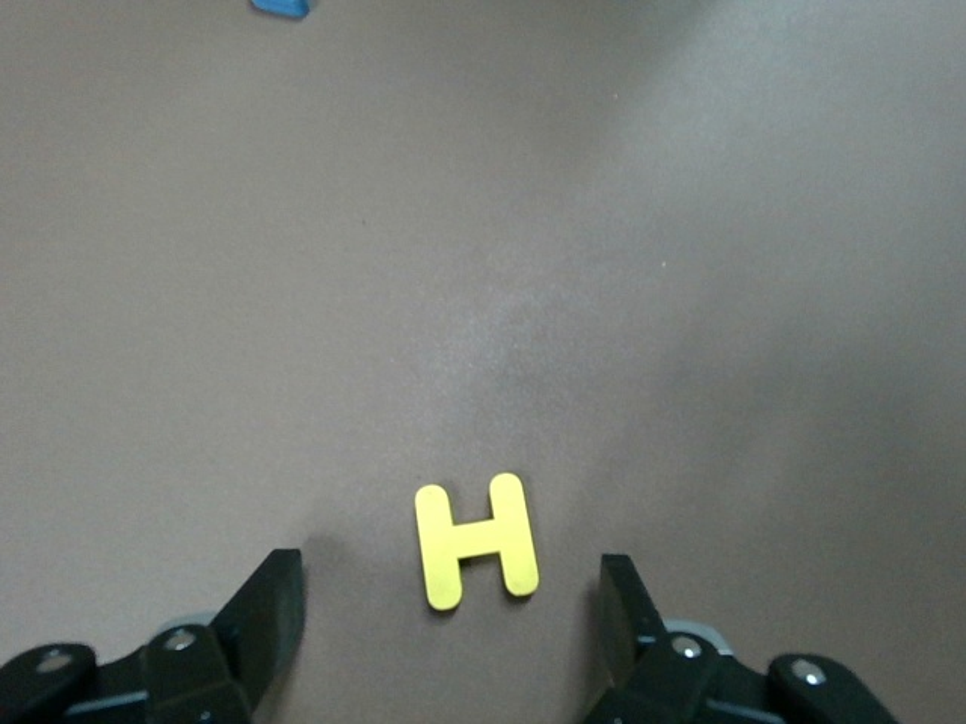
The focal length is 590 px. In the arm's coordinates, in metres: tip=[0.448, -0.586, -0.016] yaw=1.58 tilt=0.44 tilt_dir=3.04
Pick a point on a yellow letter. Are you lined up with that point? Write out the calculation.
Yellow letter: at (504, 534)
Spot straight below the gripper: (450, 589)
Gap right in the picture ≈ 0.014 m
Gap up in the picture ≈ 0.013 m
Picture right, in the arm's axes = (cos(yaw), sin(yaw)) = (cos(1.58), sin(1.58)) = (-0.009, 1.000)
Picture up, in the arm's axes = (-sin(yaw), cos(yaw)) = (-1.000, -0.009)
Move = gap right · picture right + gap up · picture up = 0.014 · (-0.009, 1.000) + 0.013 · (-1.000, -0.009) = (-0.013, 0.014) m
Goal = tip + move = (0.448, -0.586) + (-0.013, 0.014) = (0.435, -0.572) m
Length of the move = √((-0.013)² + 0.014²) = 0.019 m
Lined up (within 0.02 m)? 0.019 < 0.02, so yes
